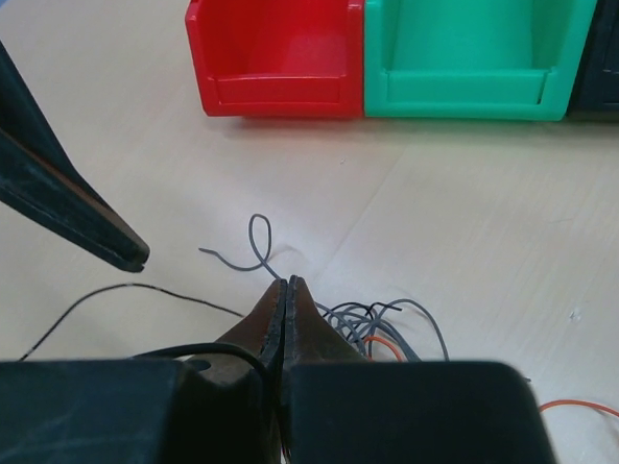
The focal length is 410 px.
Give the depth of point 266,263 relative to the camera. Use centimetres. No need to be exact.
28 centimetres
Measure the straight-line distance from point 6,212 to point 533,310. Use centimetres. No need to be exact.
41 centimetres
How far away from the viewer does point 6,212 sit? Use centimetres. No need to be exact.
35 centimetres
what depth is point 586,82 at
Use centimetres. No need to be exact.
23 centimetres
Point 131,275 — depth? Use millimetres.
301 millimetres
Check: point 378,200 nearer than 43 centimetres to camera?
yes
